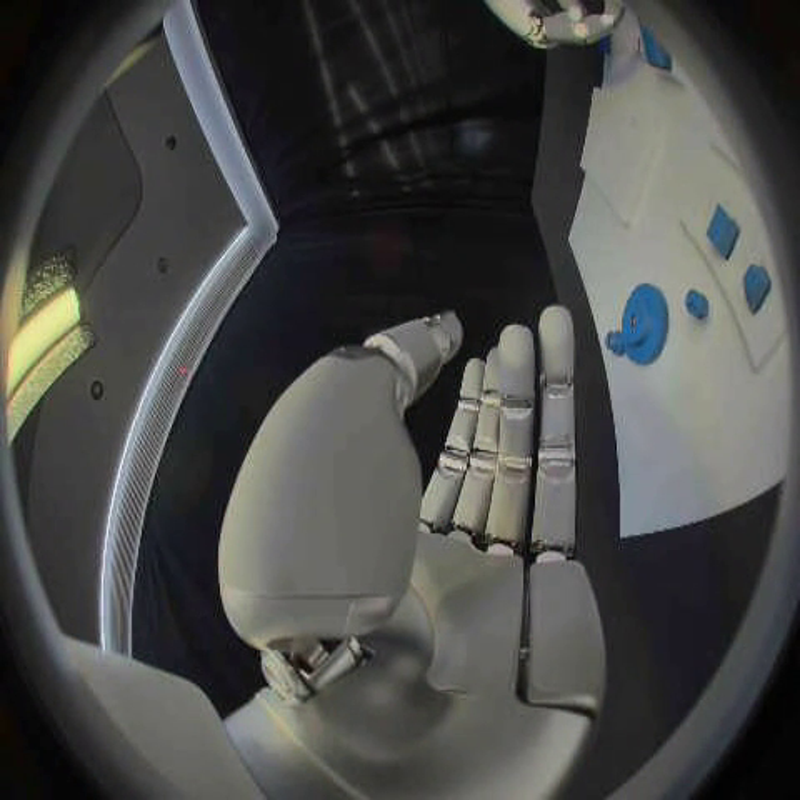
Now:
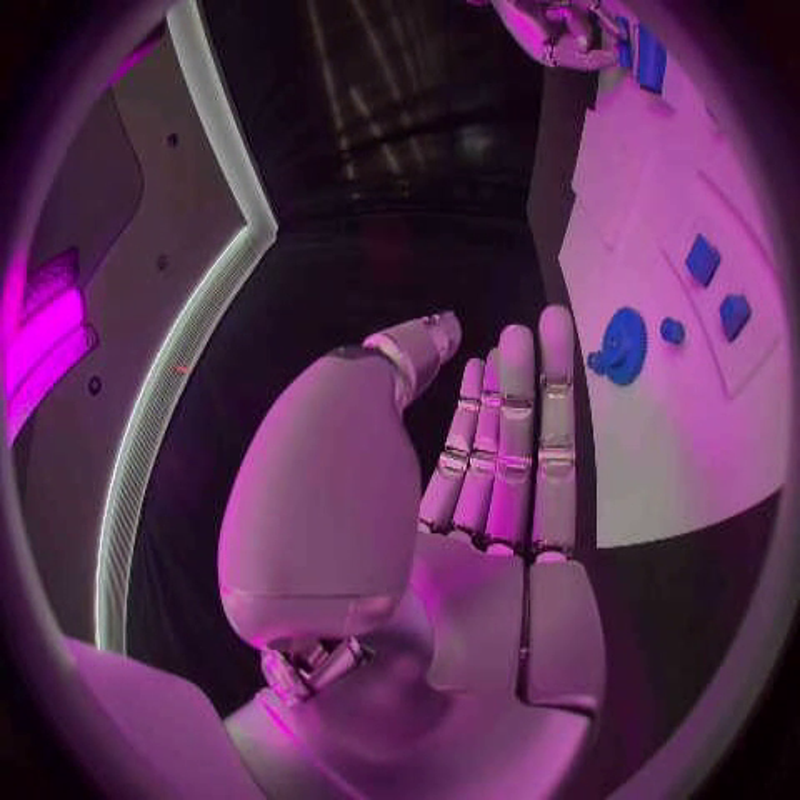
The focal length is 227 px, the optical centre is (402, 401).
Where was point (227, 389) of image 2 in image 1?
[228, 390]
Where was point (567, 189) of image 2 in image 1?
[575, 171]
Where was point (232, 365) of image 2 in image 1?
[233, 367]
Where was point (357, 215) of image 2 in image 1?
[358, 213]
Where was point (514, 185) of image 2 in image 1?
[515, 179]
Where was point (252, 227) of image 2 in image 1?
[253, 227]
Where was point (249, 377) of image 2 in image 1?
[250, 378]
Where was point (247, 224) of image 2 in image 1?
[248, 224]
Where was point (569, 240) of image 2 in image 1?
[578, 223]
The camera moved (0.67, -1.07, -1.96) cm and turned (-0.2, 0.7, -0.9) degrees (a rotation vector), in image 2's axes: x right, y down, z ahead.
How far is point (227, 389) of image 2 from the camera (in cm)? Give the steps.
Match in image 1: (228, 390)
Lens distortion: too large to triangulate
Depth by eye ≈ 92.6 cm
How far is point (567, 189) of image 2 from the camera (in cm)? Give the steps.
Match in image 1: (575, 171)
Lens distortion: too large to triangulate
Depth by eye ≈ 22.5 cm
